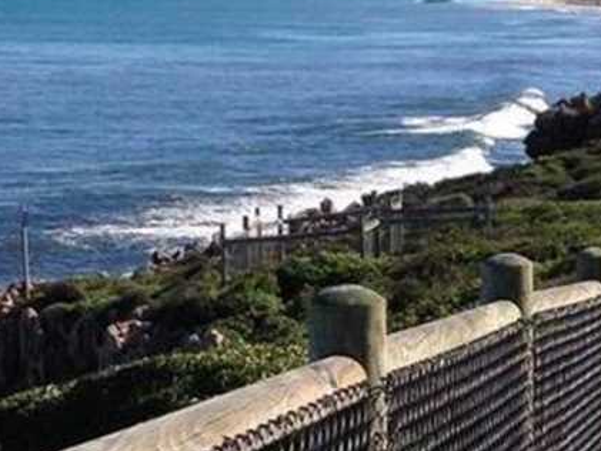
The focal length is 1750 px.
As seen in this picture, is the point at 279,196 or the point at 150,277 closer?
the point at 150,277

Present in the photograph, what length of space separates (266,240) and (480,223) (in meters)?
4.27

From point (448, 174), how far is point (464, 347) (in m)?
55.9

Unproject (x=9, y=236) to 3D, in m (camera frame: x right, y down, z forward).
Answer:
(-7.41, 0.28, 45.13)

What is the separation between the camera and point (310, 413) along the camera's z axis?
13.0 ft

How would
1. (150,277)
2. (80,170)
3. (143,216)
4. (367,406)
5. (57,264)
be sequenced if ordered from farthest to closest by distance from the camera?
(80,170)
(143,216)
(57,264)
(150,277)
(367,406)

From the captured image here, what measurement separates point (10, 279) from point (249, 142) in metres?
30.7

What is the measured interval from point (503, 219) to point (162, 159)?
107 ft

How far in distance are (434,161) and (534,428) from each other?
58430mm

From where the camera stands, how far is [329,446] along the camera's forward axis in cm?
417

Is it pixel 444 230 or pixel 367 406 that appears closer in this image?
pixel 367 406

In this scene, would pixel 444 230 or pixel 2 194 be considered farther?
pixel 2 194

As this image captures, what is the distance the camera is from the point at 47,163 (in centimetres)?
6214

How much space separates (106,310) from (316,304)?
21.2 m

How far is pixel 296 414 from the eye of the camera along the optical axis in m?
3.89

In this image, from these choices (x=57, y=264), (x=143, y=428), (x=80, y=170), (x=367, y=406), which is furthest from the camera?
(x=80, y=170)

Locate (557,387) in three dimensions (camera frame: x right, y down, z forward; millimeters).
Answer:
(974, 615, 6586)

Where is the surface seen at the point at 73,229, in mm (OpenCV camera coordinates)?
(-5943, 100, 46364)

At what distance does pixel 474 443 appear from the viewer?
5.46 meters

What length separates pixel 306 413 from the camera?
155 inches

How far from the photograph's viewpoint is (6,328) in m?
26.4

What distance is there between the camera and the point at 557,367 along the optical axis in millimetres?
6538

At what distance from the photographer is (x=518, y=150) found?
71410 millimetres
